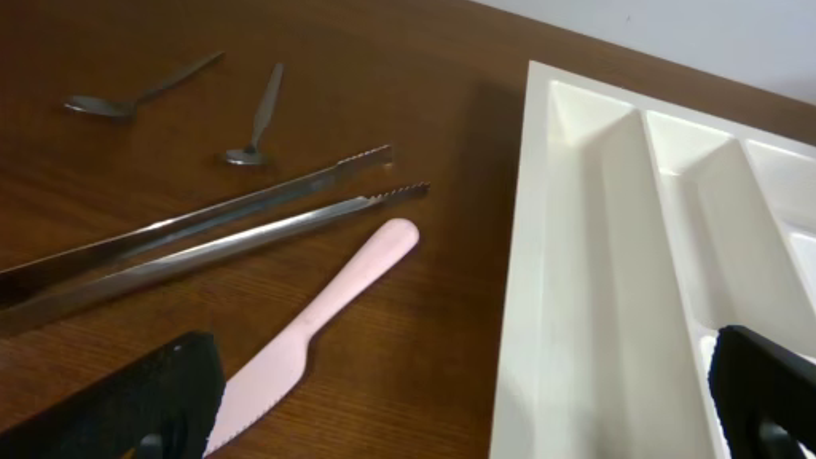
(1) If a gripper meant to grasp the leftmost of the pink knife located at (x=265, y=380) or the spoon located at (x=91, y=105) in the image slipped onto the other one, which did it end up grasping?
Solution: the pink knife
(2) To nudge the spoon located at (x=91, y=105) with the gripper, which way should the gripper head, left or right, from the camera's view?
Solution: left
(3) When the pink knife located at (x=265, y=380) is dragged toward the photo's centre, which side of it trails, right or left?
Solution: left
